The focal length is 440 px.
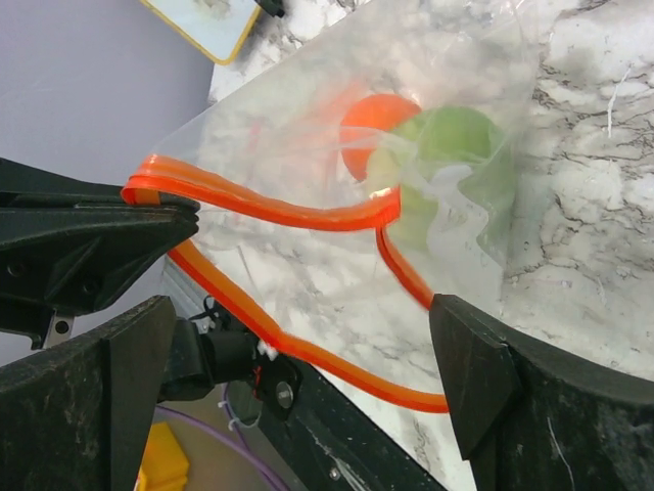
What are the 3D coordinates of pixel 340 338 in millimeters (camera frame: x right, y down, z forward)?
(14, 93, 446)

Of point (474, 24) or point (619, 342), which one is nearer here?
point (619, 342)

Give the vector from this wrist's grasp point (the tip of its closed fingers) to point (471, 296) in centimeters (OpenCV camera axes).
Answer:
(11.6, 1.8, 18.1)

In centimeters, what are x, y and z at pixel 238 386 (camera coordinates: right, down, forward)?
(-11.7, 18.6, 58.2)

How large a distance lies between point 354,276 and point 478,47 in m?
0.223

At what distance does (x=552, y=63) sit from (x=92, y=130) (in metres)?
0.565

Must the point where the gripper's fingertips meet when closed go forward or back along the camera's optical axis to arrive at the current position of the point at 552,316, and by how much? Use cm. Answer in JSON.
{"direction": "forward", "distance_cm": 14.7}

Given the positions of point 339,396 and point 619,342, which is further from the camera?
point 339,396

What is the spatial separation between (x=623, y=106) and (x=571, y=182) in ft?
0.170

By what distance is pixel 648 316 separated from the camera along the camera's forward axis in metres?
0.257

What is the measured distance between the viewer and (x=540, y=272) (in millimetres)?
302

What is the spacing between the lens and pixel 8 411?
67mm

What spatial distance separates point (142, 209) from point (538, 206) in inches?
10.07

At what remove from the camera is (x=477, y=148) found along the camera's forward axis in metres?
0.308

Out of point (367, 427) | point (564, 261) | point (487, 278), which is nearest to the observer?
point (564, 261)

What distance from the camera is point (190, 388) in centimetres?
46.6

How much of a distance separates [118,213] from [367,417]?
33.1cm

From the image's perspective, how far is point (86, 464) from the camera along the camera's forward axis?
0.090 m

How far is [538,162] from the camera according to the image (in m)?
0.303

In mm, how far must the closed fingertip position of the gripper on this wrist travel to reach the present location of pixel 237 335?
412

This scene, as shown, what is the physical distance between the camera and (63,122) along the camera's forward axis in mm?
578

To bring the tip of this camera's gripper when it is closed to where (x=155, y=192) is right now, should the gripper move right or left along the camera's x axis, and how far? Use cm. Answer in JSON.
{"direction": "left", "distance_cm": 5.5}

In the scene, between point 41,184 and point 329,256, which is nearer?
point 41,184

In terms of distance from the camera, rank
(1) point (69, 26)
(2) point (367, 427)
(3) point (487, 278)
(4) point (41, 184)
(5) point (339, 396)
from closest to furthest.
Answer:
(4) point (41, 184) → (3) point (487, 278) → (2) point (367, 427) → (5) point (339, 396) → (1) point (69, 26)

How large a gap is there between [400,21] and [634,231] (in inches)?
10.12

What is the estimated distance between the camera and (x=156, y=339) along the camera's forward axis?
0.130 meters

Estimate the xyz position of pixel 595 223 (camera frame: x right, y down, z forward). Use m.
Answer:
(0.168, -0.014, 0.277)
